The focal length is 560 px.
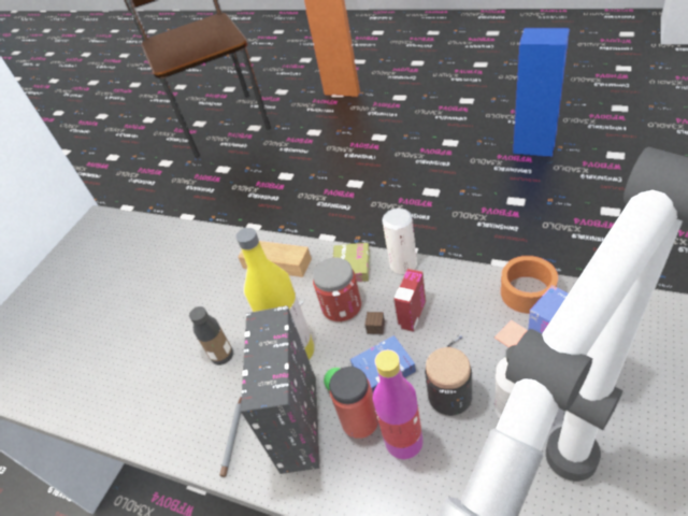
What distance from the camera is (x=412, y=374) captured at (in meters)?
0.95

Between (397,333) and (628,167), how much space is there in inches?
64.70

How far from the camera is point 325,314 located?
104.6cm

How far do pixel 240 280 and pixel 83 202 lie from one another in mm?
535

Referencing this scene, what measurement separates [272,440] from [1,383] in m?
0.64

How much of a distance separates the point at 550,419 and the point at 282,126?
251.2cm

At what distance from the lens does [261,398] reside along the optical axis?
0.73 m

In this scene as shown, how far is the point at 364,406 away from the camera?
0.82 metres

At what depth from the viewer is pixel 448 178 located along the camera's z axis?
2333 millimetres

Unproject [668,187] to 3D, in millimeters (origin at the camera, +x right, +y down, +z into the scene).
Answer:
(283, -62, 489)

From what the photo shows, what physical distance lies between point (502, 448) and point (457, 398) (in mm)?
360

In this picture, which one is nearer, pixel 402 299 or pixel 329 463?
pixel 329 463

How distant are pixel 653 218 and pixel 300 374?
524 millimetres

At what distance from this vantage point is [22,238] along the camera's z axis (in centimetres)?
126.5

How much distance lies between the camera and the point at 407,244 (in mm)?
1041

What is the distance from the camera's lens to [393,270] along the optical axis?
3.613ft

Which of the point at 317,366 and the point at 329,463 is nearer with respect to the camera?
the point at 329,463

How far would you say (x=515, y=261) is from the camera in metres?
1.01

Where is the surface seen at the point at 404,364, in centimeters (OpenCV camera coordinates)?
(10.1, 17.8, 93.2)

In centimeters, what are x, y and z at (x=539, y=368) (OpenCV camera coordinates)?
(17.2, 9.7, 49.5)
